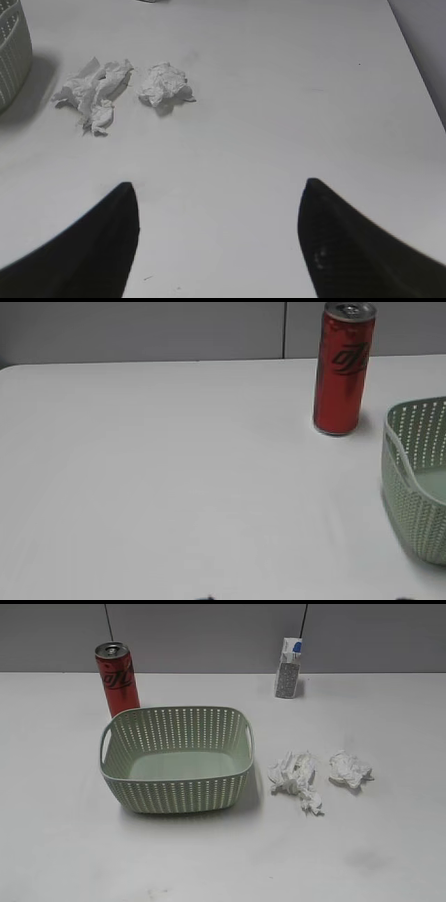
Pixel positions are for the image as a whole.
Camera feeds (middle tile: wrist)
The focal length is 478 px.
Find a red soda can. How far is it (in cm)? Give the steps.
Pixel: (344, 367)
Opposite edges: (318, 363), (366, 369)
Apparent span = √((366 - 318)² + (369 - 363)²) = 48 px
Real span ≈ 5.1 cm
Depth = focal length × real span / apparent span = 478 × 5.1 / 48 = 50.8 cm
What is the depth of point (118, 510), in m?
0.454
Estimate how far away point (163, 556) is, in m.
0.418
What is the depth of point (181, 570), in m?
0.408
